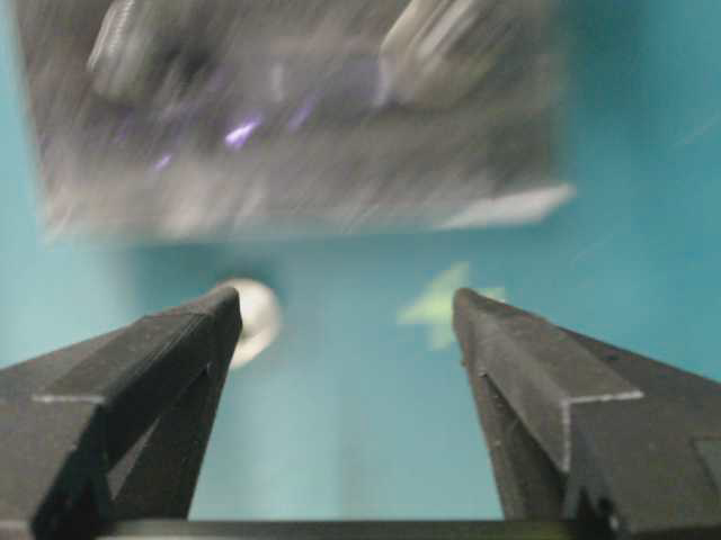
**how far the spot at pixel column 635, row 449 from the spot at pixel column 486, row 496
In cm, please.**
Around 18.0 cm, point to point.

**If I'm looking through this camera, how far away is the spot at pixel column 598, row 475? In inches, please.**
Estimated at 3.2 in.

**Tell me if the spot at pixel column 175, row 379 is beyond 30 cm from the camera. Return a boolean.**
False

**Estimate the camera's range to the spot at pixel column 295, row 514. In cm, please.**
24.9 cm from the camera.

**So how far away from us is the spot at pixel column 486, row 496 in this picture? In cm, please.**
The spot at pixel column 486, row 496 sits about 25.0 cm away.

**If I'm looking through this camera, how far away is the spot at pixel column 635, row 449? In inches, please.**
It's 3.1 in away.

